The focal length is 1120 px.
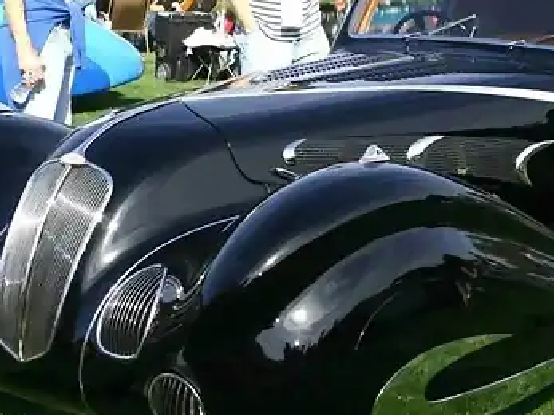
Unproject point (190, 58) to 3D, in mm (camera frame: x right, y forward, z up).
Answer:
(-913, 11956, 1585)

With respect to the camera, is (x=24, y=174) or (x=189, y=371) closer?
(x=189, y=371)

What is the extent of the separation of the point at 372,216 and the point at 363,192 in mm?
90

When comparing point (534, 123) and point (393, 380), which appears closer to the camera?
point (393, 380)

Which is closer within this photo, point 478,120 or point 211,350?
point 211,350

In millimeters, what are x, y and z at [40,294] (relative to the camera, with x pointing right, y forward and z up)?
(-689, 3322, -254)

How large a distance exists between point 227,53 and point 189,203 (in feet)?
29.1

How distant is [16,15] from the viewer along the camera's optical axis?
17.2 ft

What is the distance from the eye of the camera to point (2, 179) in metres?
3.77

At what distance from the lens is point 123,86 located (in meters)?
11.8

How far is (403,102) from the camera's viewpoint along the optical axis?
12.6 ft

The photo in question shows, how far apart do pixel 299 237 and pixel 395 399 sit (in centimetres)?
48

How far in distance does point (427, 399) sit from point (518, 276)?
45 centimetres

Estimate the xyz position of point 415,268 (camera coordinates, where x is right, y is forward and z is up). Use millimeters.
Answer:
(356, 2857, -157)

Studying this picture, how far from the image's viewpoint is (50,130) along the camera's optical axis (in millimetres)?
4084

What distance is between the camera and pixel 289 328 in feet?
8.99

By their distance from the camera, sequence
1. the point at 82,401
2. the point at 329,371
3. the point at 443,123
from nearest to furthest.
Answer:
the point at 329,371, the point at 82,401, the point at 443,123

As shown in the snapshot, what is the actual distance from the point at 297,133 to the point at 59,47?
2.34 meters

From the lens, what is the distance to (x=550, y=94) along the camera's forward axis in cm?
407

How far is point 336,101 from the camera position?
149 inches

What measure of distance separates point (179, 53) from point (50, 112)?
6.55 meters

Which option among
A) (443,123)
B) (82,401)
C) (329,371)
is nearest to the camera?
(329,371)

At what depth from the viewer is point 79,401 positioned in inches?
128
